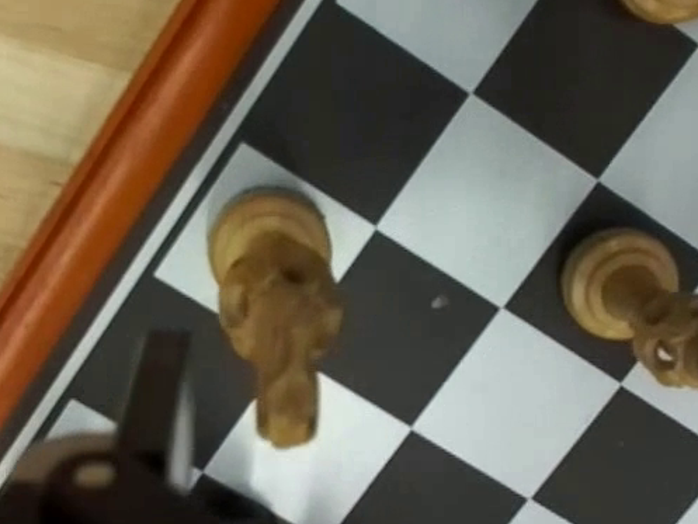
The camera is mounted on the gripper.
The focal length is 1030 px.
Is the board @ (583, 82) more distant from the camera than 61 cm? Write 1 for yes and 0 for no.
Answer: 0
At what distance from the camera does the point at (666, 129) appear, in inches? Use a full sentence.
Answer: From the viewpoint of this photo, the point at (666, 129) is 10.1 in away.
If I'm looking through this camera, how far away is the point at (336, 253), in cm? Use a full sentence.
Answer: The estimated depth of the point at (336, 253) from the camera is 25.6 cm.
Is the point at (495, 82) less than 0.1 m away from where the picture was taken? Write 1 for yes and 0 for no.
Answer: 0
